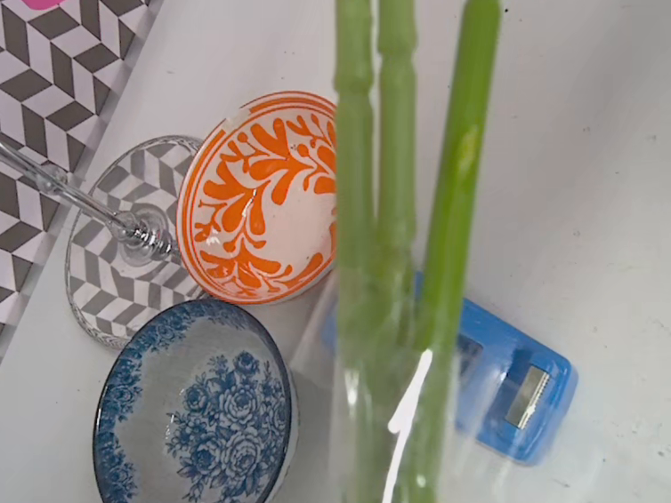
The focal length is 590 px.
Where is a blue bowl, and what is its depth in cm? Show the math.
Location: (192, 418)
Edge pixels: (95, 427), (292, 427)
Size in pixels = 292 − 95 = 197 px
Physical size ≈ 11.1 cm
Distance = focal length × physical size ÷ size in pixels = 590 × 11.1 ÷ 197 = 33.2 cm
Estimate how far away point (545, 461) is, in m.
0.28
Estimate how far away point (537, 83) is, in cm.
33.5
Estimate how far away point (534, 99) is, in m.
0.33
